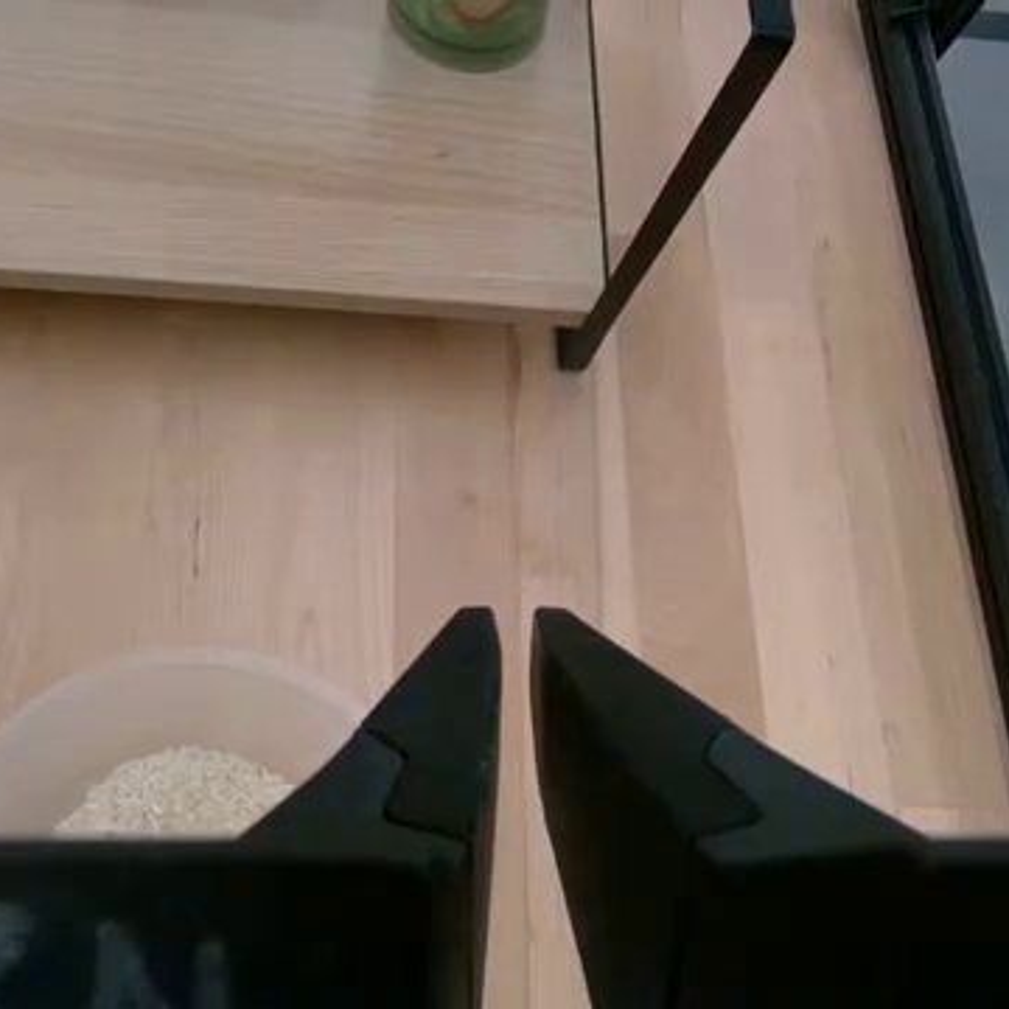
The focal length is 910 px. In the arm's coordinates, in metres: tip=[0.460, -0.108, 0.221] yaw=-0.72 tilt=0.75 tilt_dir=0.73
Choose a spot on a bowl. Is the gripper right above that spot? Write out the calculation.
Bowl: pixel (228, 702)
Spot straight below the gripper: (393, 797)
Error right in the image ≈ -0.056 m
Error up in the image ≈ 0.026 m
Image right, in the arm's axes = (cos(yaw), sin(yaw)) = (cos(-0.72), sin(-0.72)) = (0.752, -0.659)
Image up, in the arm's axes = (-sin(yaw), cos(yaw)) = (0.659, 0.752)
Move = error right × image right + error up × image up = -0.056 × (0.752, -0.659) + 0.026 × (0.659, 0.752) = (-0.025, 0.056) m
New position = tip + move = (0.460, -0.108) + (-0.025, 0.056) = (0.435, -0.052) m
Distance to move = √((-0.025)² + 0.056²) = 0.061 m
Lined up (within 0.02 m)? 0.061 ≥ 0.02, so no
